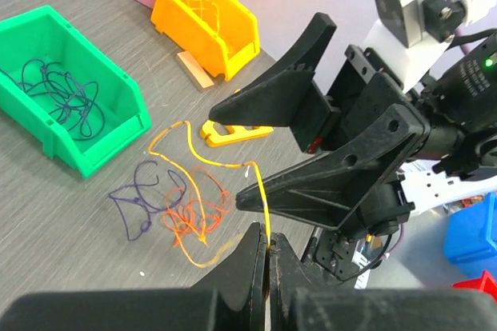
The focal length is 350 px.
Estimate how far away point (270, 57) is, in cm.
73.3
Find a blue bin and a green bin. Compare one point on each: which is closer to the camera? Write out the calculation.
Blue bin: pixel (492, 244), depth ≈ 67.2 cm
Green bin: pixel (35, 36), depth ≈ 42.7 cm
Compare the depths: 42.7 < 67.2
Closer: green bin
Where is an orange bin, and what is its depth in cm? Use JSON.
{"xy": [195, 19], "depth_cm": 54.6}
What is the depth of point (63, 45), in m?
0.45
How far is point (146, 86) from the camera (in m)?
0.54
